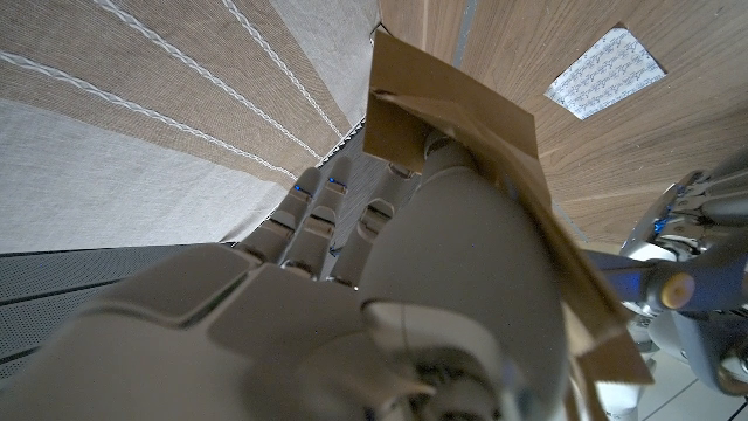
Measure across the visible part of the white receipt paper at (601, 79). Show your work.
True span ≈ 6.3 cm
Opposite edges: (582, 56), (619, 100)
Span in the image = √((619 - 582)² + (100 - 56)²) = 57 px
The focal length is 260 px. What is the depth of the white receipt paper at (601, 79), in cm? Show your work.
Distance from the camera = focal length × true span / span in the image = 260 × 6.3 / 57 = 28.7 cm
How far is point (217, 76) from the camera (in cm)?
47.5
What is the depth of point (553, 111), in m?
0.401
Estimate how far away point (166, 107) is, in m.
0.451
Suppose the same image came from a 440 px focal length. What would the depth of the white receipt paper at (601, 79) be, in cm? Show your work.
Distance from the camera = focal length × true span / span in the image = 440 × 6.3 / 57 = 48.6 cm
